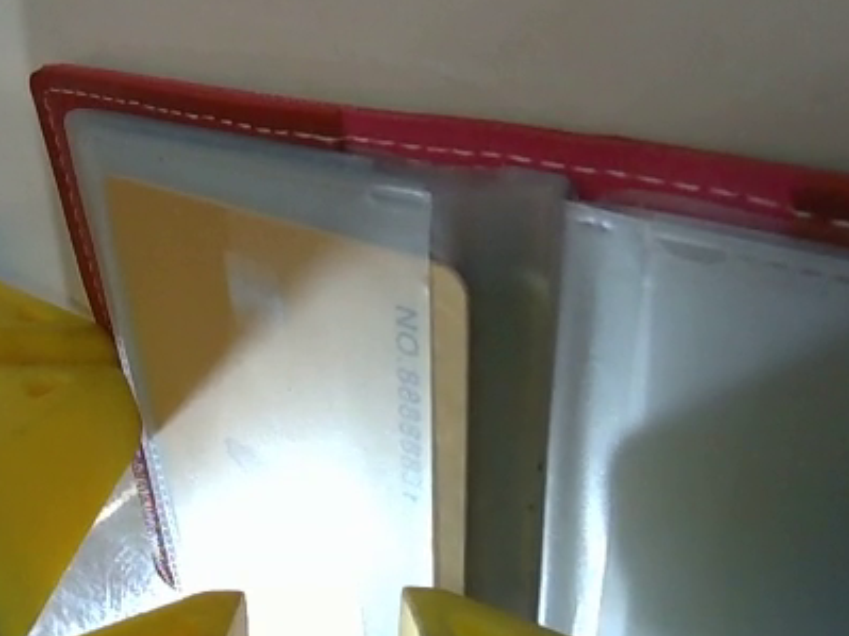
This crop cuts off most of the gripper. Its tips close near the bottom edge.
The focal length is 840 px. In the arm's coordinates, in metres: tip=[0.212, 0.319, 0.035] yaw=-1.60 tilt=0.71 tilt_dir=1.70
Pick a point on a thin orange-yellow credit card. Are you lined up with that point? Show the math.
Thin orange-yellow credit card: at (277, 375)
Spot straight below the gripper: (406, 551)
Offset right in the picture ≈ -0.021 m
Offset up in the picture ≈ 0.016 m
Picture right, in the arm's axes = (cos(yaw), sin(yaw)) = (cos(-1.60), sin(-1.60)) = (-0.029, -1.000)
Picture up, in the arm's axes = (-sin(yaw), cos(yaw)) = (1.000, -0.029)
Move = offset right · picture right + offset up · picture up = -0.021 · (-0.029, -1.000) + 0.016 · (1.000, -0.029) = (0.017, 0.021) m
Goal = tip + move = (0.212, 0.319) + (0.017, 0.021) = (0.229, 0.340) m
Length of the move = √(0.017² + 0.021²) = 0.027 m
Lined up (within 0.02 m)? 0.027 ≥ 0.02, so no
